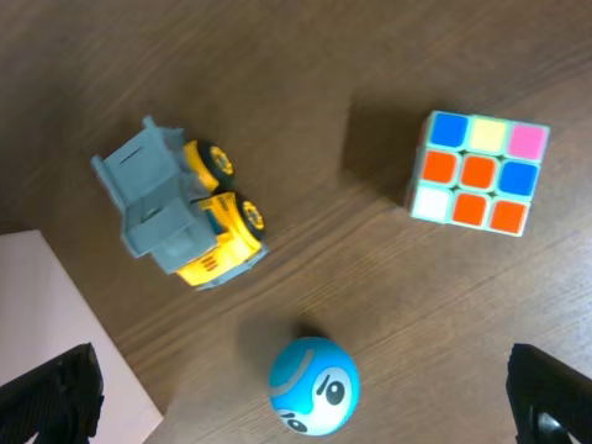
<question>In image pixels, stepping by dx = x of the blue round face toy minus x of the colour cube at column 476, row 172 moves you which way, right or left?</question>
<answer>left</answer>
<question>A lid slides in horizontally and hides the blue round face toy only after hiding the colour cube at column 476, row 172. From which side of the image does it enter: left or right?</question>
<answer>right</answer>
